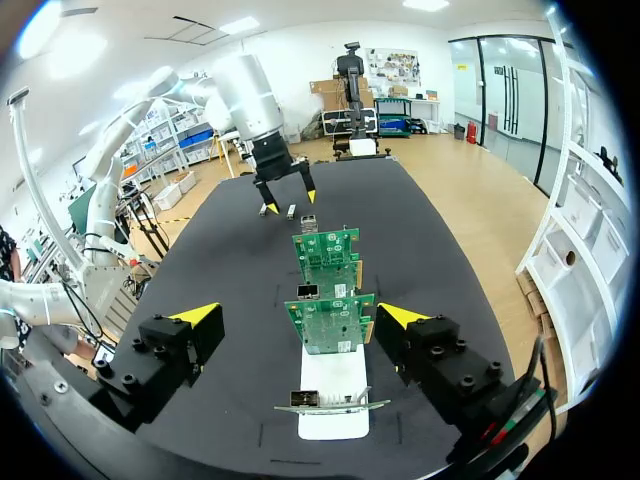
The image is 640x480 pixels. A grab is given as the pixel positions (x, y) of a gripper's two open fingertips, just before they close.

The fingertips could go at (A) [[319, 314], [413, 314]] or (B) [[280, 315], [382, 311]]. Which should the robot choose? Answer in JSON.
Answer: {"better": "B", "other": "finger_hits_object"}

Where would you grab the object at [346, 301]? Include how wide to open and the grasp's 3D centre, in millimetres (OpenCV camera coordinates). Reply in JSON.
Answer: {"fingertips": [[279, 318], [381, 304]], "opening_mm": 84, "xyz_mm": [19, 64, 159]}

